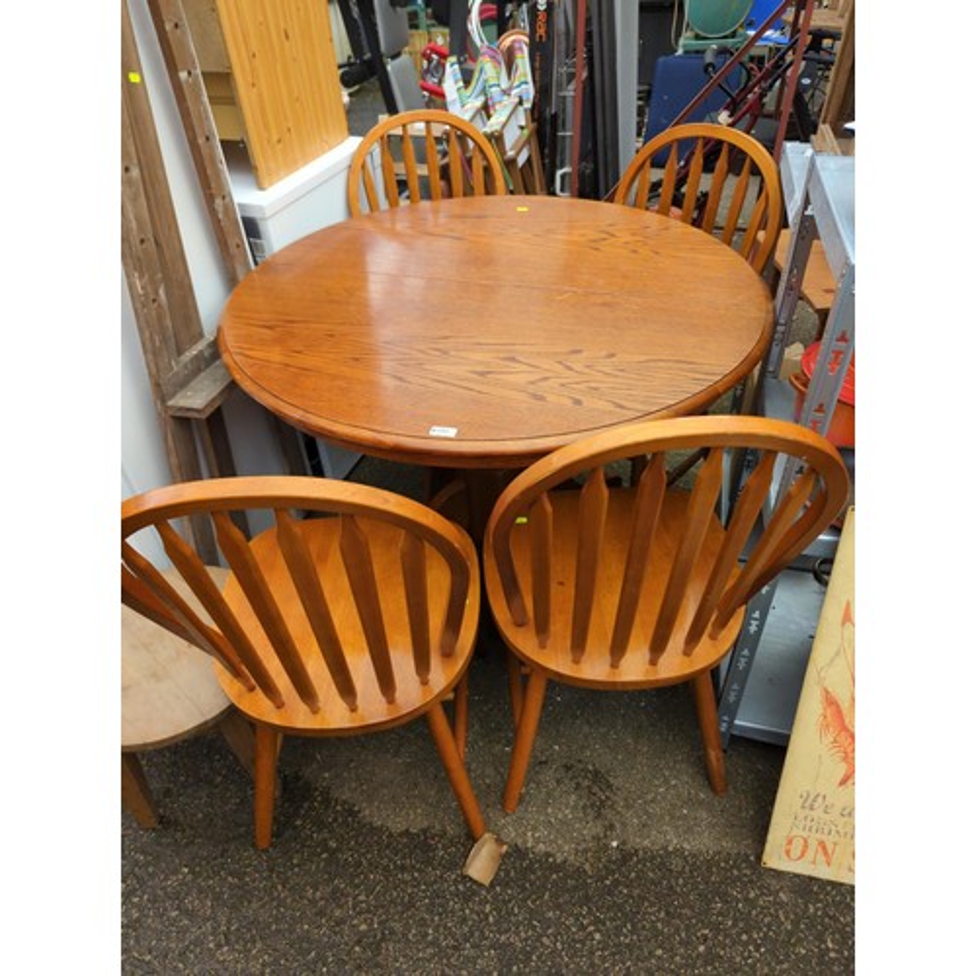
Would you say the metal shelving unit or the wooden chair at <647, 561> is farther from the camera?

the metal shelving unit

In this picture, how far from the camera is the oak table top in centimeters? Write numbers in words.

one hundred forty-seven centimetres

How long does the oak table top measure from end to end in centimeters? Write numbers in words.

ninety-three centimetres

